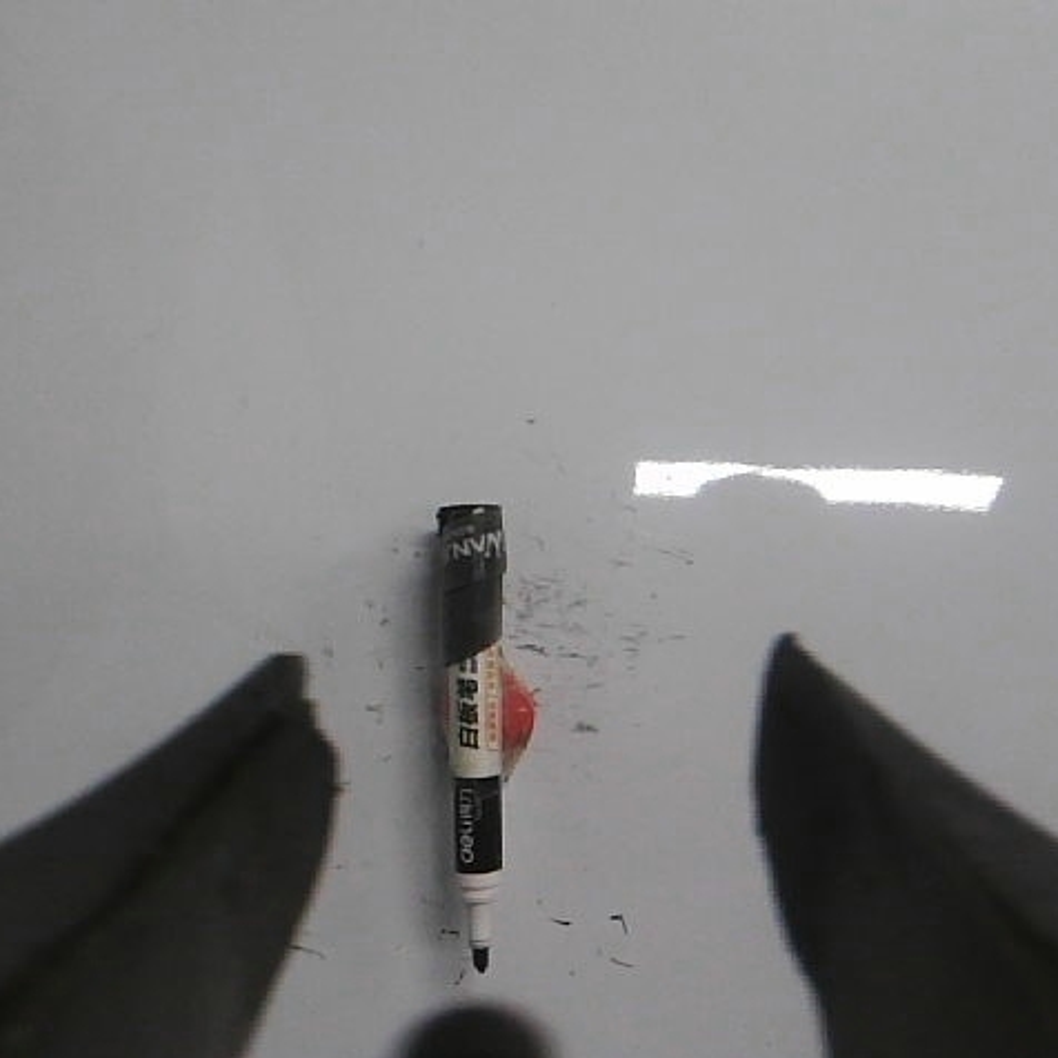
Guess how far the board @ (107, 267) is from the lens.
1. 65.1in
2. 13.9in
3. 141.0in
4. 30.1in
2. 13.9in
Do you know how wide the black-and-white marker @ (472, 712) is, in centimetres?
1.6cm
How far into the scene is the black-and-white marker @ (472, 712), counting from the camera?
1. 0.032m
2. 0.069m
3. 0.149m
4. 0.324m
4. 0.324m
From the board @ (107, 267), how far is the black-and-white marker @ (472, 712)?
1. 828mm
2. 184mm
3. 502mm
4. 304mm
2. 184mm
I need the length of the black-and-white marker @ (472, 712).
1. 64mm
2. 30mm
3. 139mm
3. 139mm
